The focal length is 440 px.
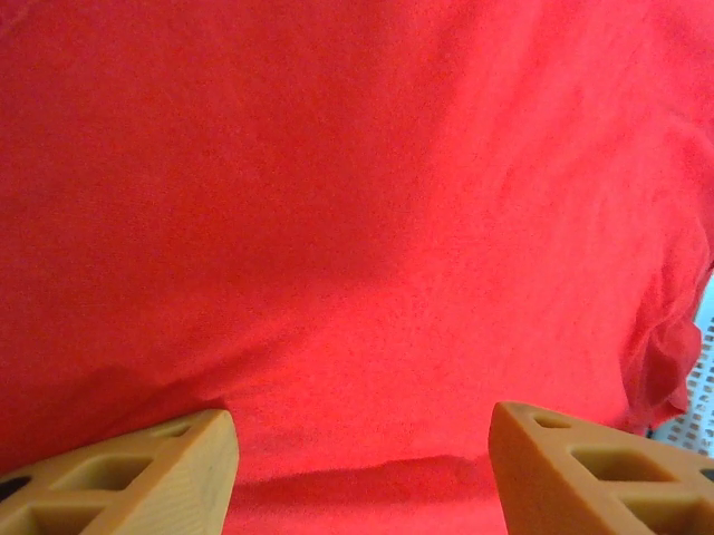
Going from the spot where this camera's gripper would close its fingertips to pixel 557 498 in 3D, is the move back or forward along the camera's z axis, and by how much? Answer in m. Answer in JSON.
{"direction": "back", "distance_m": 0.030}

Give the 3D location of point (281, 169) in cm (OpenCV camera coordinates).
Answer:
(-1.4, -1.9, 8.7)

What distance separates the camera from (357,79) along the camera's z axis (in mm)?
91

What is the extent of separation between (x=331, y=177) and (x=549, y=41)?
0.096 m

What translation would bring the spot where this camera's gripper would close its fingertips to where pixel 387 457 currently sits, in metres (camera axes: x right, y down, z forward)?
(0.010, 0.026, 0.042)

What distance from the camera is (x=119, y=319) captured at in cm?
7.3

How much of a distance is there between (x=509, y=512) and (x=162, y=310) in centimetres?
7.6

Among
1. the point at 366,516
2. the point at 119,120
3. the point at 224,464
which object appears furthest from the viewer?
the point at 366,516

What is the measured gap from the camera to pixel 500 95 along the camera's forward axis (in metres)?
0.127

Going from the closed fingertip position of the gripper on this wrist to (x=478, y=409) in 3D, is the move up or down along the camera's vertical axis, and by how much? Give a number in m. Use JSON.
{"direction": "down", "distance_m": 0.020}

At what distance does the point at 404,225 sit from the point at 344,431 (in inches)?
2.25

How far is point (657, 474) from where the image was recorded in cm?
6.3

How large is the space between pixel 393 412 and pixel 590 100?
0.137m

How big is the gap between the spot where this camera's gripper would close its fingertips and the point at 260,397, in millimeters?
22

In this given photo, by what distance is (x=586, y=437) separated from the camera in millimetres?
73

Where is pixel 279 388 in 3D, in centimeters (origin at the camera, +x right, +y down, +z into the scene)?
(-1.6, 2.8, 9.7)

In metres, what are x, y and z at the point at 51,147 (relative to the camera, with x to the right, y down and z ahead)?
(-0.043, -0.017, 0.061)

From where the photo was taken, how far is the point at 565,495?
0.202ft

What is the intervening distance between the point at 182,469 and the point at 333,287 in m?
0.048

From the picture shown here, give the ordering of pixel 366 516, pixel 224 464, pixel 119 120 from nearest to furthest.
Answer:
pixel 119 120 → pixel 224 464 → pixel 366 516

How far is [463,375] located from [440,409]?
0.049 feet

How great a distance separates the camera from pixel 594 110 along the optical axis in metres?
0.167

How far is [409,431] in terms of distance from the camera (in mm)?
138

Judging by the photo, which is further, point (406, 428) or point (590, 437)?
point (406, 428)

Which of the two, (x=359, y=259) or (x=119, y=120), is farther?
(x=359, y=259)

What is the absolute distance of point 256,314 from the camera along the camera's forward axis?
9.0cm

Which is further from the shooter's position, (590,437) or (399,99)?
(399,99)
